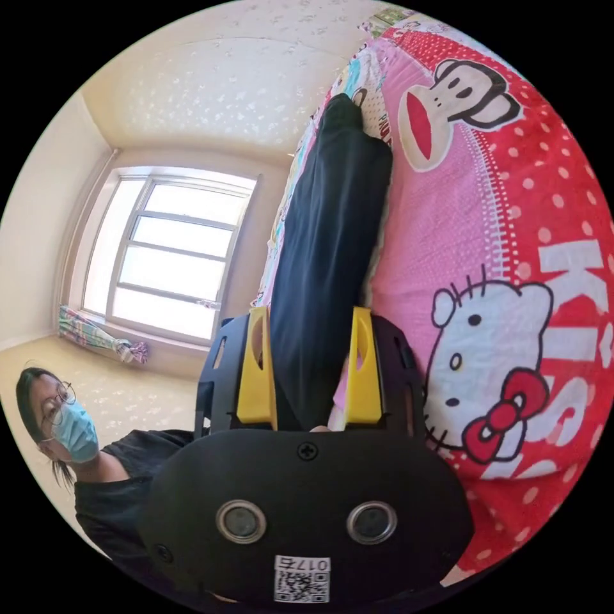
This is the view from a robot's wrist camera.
measured depth of the spot at (211, 196):
1.57 meters
measured depth of the spot at (153, 364):
1.33 meters
measured depth of the spot at (176, 318):
1.57 meters
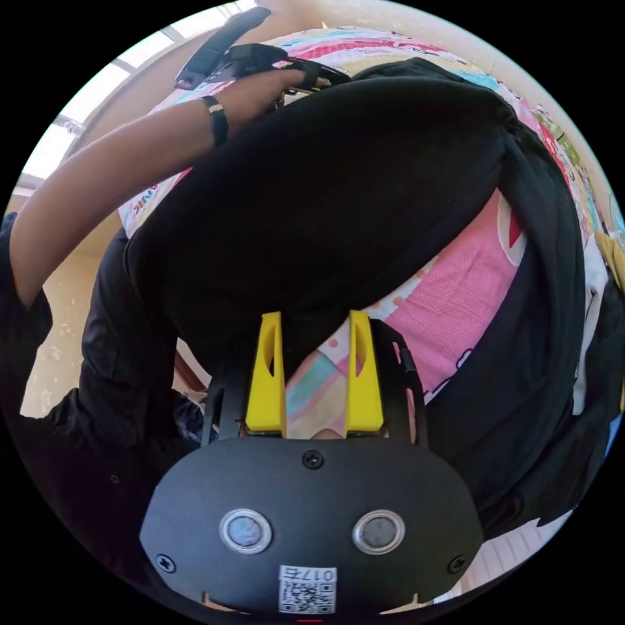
measured depth of the spot at (357, 398):
0.07 meters
measured depth of the spot at (244, 467):
0.04 meters
measured depth of the spot at (339, 446):
0.05 meters
